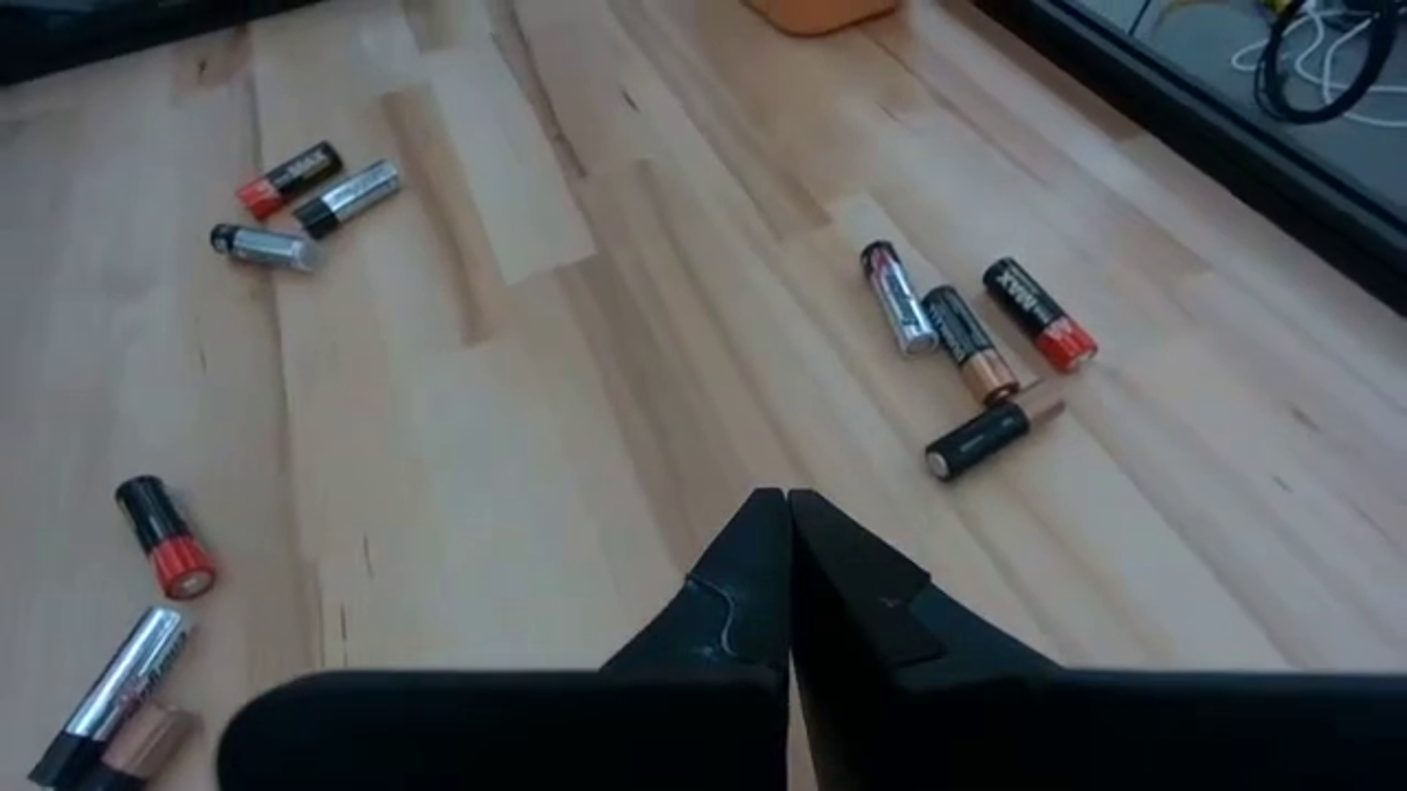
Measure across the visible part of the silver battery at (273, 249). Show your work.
Physical size ≈ 4.8 cm
Opposite edges: (213, 239), (321, 258)
Apparent size = √((321 - 213)² + (258 - 239)²) = 110 px
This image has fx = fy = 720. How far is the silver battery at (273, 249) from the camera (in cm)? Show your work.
Depth = focal length · physical size / apparent size = 720 · 4.8 / 110 = 31.4 cm
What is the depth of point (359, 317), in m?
0.293
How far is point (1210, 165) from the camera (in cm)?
30.3
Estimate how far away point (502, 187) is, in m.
0.334
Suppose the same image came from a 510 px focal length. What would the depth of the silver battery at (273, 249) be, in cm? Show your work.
Depth = focal length · physical size / apparent size = 510 · 4.8 / 110 = 22.3 cm
